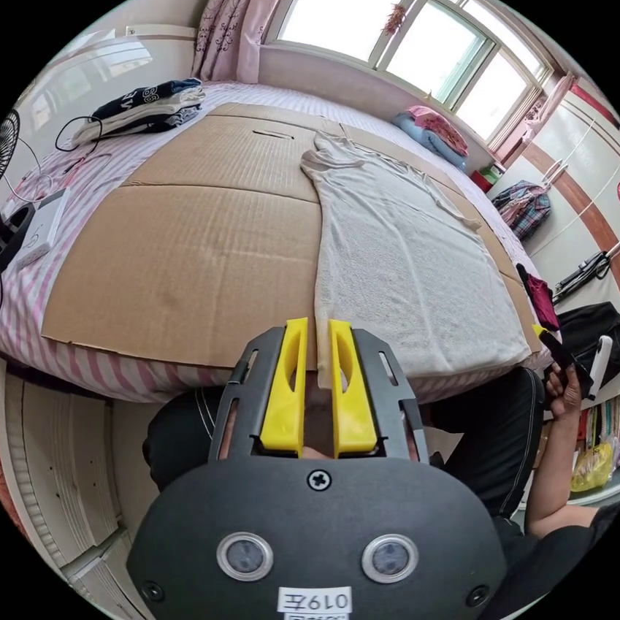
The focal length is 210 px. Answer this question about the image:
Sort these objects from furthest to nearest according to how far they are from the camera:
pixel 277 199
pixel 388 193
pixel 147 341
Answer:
1. pixel 388 193
2. pixel 277 199
3. pixel 147 341

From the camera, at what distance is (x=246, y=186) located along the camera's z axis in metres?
0.388

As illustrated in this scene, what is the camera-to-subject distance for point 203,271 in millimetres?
273

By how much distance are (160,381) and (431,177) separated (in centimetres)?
143.7

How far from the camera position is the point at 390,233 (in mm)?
448

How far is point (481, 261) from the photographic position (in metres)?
0.581

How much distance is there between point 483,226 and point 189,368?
4.448 feet

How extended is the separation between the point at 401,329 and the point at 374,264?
13.2 cm

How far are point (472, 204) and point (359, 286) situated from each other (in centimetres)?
136.6

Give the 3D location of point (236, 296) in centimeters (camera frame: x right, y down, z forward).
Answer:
(-10.1, -2.0, 27.2)

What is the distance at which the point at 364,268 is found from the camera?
36.2 centimetres

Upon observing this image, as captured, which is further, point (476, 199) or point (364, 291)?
point (476, 199)

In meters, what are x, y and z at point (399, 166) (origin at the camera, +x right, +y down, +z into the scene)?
(0.413, -0.680, 0.783)

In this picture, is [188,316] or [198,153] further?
[198,153]

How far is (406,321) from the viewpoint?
1.118 ft

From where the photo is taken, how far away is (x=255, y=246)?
319mm

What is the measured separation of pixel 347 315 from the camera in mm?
303

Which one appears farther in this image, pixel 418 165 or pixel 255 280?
pixel 418 165

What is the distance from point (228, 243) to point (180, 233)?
8.8 centimetres

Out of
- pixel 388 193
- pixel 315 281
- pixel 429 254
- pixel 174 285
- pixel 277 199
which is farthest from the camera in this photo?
pixel 388 193

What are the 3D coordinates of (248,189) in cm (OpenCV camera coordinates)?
(-12.9, -25.5, 38.5)

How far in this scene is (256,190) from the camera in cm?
39.0

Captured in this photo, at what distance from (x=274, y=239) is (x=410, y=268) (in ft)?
0.953
